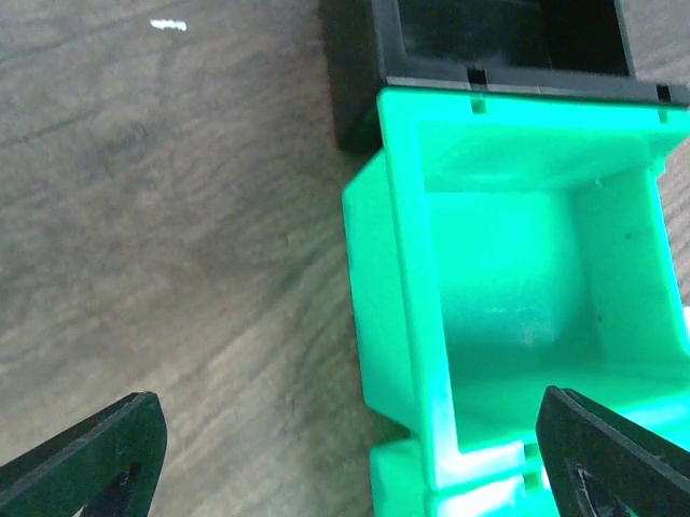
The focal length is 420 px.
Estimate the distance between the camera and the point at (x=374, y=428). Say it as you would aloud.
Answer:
twenty centimetres
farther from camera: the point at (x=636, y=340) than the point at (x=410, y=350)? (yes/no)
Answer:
yes
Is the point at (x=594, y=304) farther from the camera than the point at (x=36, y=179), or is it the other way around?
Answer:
the point at (x=594, y=304)
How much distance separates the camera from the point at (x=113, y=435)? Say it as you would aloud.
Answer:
eight centimetres
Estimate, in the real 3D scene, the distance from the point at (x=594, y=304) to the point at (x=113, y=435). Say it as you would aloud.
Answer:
twenty-five centimetres
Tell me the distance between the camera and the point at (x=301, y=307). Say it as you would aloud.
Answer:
nineteen centimetres
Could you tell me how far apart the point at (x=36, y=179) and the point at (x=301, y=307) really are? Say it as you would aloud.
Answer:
twelve centimetres
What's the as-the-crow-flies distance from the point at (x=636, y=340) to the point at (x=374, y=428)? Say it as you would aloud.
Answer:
fifteen centimetres
